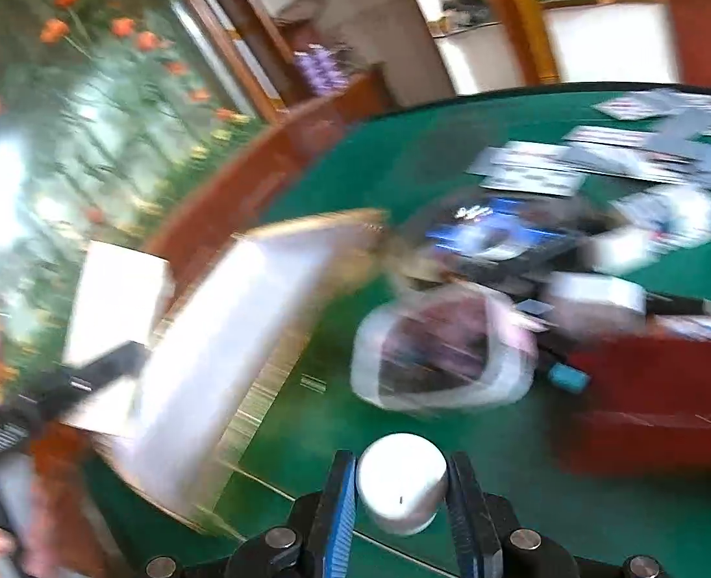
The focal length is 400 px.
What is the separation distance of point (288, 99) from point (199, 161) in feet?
1.94

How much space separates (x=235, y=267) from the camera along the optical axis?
1.633 feet

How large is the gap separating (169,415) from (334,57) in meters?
1.61

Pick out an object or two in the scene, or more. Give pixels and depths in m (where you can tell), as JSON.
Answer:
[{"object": "clear zip pouch", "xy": [443, 358]}, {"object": "dark red pouch", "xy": [710, 403], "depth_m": 0.119}, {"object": "tray", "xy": [223, 352], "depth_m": 0.395}, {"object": "small white bottle", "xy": [400, 485], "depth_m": 0.102}]

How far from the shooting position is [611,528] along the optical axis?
13.2cm

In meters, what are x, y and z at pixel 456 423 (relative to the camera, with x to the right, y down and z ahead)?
(0.059, 0.078, 0.220)

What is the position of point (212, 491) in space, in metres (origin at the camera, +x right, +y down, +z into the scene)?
(-0.116, 0.151, 0.267)

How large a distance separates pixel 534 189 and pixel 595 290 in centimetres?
19.0

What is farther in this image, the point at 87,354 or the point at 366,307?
the point at 366,307

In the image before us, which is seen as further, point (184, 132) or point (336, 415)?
point (184, 132)

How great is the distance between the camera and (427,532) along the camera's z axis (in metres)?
0.18

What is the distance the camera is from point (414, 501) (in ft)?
0.32

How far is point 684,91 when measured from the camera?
378 mm

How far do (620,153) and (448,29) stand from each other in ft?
4.02

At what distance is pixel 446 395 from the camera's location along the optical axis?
0.20 metres

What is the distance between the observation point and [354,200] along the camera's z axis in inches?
20.33

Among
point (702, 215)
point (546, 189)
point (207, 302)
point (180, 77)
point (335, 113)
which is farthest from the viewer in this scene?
point (335, 113)

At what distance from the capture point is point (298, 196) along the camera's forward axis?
62.9cm
